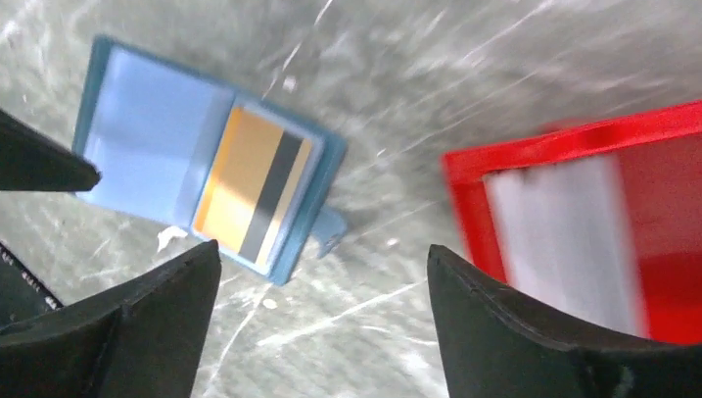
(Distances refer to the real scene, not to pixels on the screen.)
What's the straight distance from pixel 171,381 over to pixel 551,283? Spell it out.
Fifteen centimetres.
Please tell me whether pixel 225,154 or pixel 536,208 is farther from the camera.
Pixel 225,154.
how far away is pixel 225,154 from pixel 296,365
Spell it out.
Fifteen centimetres.
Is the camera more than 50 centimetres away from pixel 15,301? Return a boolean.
False
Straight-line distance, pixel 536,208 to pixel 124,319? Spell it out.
Sixteen centimetres.
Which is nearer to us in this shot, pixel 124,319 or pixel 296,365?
Pixel 124,319.
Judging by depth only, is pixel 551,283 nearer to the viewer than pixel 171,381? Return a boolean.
False
